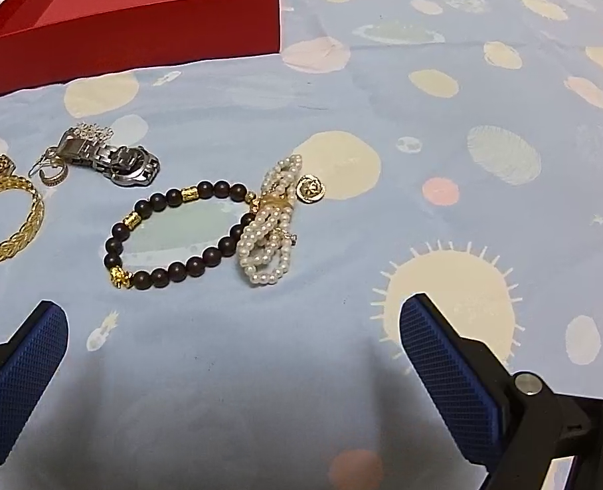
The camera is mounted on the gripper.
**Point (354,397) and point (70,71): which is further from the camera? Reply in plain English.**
That would be point (70,71).

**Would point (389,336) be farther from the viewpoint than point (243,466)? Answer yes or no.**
yes

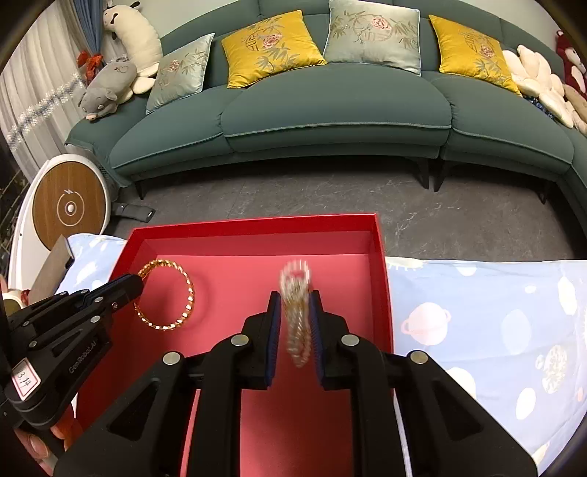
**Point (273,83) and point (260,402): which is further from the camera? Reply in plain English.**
That would be point (273,83).

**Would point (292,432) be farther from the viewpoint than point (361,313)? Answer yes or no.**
no

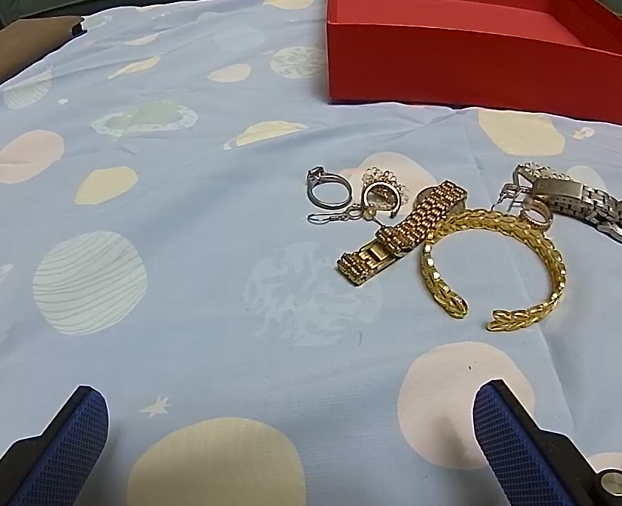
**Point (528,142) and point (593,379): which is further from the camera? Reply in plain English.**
That would be point (528,142).

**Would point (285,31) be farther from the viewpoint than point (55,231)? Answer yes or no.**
yes

